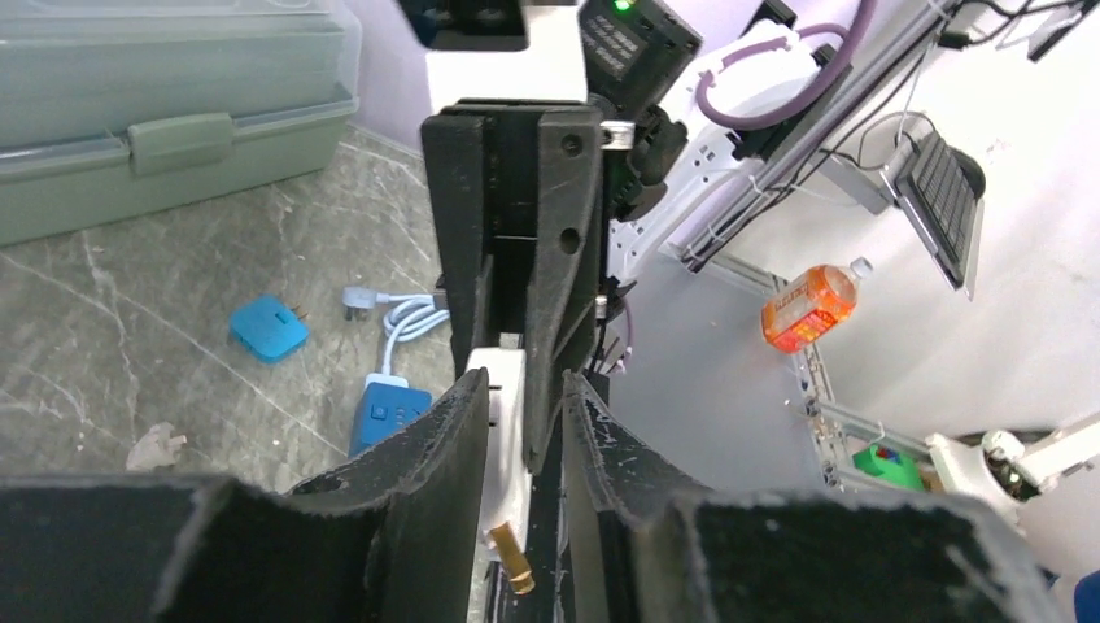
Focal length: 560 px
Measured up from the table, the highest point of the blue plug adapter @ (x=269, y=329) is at 0.017m.
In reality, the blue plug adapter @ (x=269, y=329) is 0.070m wide.
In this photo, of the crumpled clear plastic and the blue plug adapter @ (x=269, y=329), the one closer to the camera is the crumpled clear plastic.
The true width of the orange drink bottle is 0.100m.
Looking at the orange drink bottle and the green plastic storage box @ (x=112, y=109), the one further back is the orange drink bottle.
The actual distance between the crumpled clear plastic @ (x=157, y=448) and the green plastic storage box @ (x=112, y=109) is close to 0.293m.
